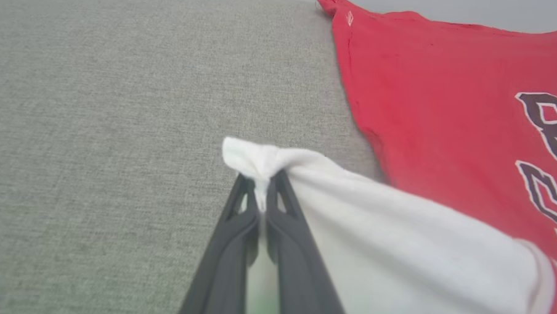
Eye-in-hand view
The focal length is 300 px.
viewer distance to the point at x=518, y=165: 18.6 centimeters
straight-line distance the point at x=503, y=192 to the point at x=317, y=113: 11.7 centimeters
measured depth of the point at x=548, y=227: 15.7 centimeters
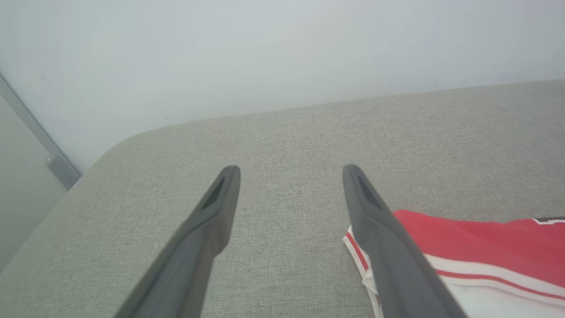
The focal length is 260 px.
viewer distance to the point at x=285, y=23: 50.4 centimeters
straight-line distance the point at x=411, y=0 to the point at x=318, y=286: 52.4 centimeters
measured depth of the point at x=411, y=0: 46.0 centimeters
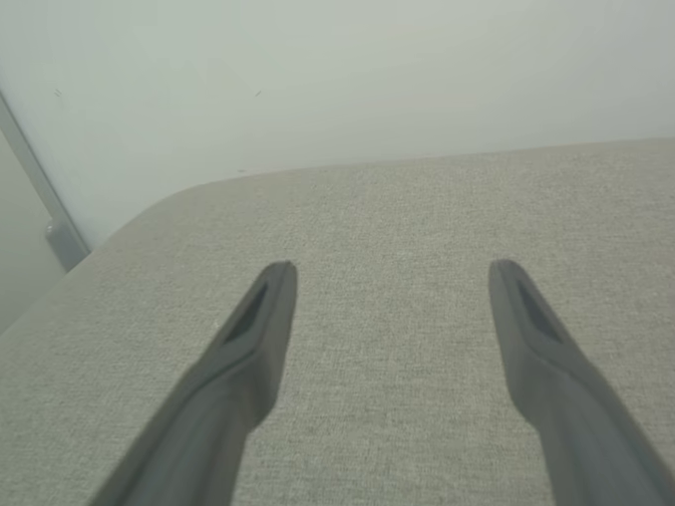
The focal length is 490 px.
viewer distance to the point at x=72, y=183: 86.3 centimeters
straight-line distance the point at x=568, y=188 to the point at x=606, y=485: 33.9 centimeters
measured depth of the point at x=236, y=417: 8.2 centimeters
